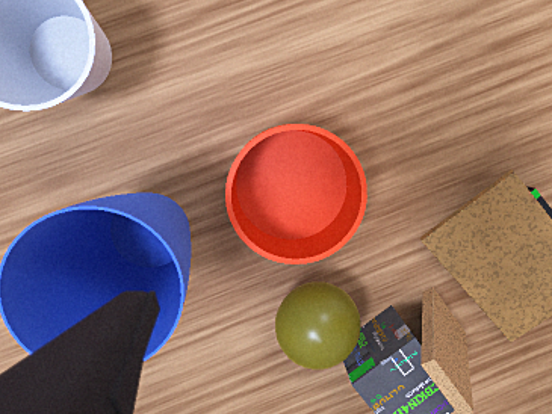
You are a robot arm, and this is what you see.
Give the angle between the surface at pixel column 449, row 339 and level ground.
Approx. 67°
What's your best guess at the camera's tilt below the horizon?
Approx. 79°
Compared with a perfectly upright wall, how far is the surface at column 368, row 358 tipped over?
Approx. 0°
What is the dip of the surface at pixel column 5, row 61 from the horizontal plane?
Approx. 81°
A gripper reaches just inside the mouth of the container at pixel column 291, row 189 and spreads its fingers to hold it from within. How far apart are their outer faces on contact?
Approx. 0.091m
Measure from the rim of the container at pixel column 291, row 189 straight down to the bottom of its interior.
Approx. 0.052m
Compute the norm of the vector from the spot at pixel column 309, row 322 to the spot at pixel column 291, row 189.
Approx. 0.106m
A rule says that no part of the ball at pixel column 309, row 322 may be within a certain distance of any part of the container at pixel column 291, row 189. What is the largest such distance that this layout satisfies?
Approx. 0.025m
